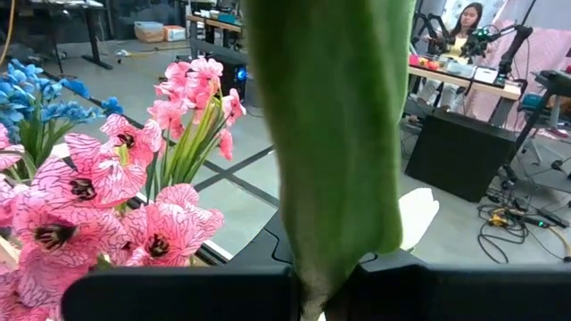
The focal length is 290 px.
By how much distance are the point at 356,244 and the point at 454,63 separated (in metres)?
2.778

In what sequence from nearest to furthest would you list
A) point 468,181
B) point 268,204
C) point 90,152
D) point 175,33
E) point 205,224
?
point 90,152
point 205,224
point 268,204
point 468,181
point 175,33

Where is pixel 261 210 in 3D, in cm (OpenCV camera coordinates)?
(-14.3, 35.3, 191.7)

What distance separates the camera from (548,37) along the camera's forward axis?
2.695 m

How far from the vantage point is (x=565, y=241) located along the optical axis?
203.0 centimetres

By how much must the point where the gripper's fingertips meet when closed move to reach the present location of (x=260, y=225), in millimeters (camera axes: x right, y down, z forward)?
(-150, 402, 1691)

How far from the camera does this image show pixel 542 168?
108.29 inches

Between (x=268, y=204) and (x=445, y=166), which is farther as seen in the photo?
(x=445, y=166)

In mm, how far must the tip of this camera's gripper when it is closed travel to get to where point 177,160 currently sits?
231

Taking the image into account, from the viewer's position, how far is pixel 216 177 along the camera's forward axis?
2.171 m

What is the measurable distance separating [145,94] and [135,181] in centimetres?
362.9

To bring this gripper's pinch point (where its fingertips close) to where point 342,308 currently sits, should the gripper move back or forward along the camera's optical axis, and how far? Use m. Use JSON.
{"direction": "back", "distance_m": 0.042}

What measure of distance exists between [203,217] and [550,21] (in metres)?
4.093

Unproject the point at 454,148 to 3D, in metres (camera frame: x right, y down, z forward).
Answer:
(1.332, -0.070, 2.240)

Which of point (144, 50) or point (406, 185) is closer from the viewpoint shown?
point (406, 185)

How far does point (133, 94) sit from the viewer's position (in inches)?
129.51

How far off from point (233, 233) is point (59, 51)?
12.909 ft

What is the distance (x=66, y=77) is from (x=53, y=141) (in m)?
3.995

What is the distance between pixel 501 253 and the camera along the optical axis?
185.5 centimetres

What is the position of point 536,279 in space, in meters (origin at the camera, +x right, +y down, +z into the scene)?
(0.030, 0.015, 0.034)

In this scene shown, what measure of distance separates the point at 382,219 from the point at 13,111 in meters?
0.451

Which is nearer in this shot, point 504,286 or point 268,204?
point 504,286

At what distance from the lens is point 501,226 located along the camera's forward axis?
2096 mm

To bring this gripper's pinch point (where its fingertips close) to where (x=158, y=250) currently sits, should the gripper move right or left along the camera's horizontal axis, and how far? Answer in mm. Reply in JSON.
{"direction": "left", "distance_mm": 58}

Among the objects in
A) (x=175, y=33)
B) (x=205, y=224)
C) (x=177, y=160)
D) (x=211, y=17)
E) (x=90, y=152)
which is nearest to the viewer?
(x=90, y=152)

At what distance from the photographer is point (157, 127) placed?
16.1cm

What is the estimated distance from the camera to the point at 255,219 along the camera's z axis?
1832 millimetres
